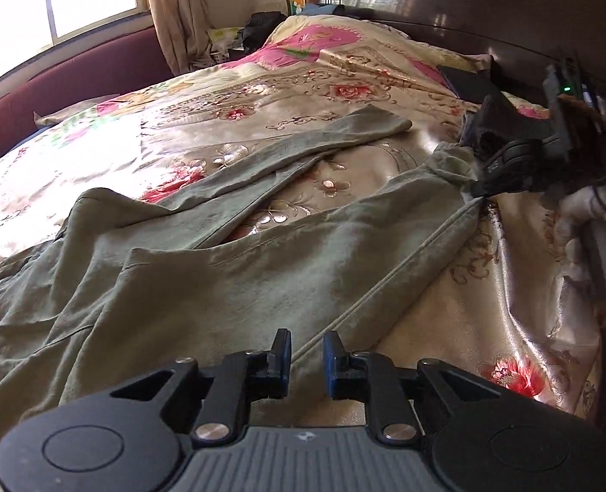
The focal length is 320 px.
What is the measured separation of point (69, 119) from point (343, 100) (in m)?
0.992

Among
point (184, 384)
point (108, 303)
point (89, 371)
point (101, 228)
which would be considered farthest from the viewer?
point (101, 228)

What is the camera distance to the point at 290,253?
26.9cm

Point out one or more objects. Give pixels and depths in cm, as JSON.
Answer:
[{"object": "shiny floral bedspread", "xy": [452, 308], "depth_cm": 22.6}]

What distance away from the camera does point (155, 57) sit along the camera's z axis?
1671 mm

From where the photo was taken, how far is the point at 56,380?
0.158 meters

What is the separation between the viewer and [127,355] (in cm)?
18.6

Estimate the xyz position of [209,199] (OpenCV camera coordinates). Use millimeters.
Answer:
(-111, -56, 367)

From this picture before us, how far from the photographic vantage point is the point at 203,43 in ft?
5.842

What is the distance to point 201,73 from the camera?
1.039 metres

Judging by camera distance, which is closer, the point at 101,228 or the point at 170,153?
the point at 101,228

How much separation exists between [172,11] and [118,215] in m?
2.062

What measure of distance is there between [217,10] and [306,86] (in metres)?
1.790

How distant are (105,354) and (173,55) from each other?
216.5 centimetres

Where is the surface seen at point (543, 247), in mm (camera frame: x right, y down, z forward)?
(263, -2, 277)

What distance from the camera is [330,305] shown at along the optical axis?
223 millimetres

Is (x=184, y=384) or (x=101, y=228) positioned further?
(x=101, y=228)

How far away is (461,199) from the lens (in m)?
0.325
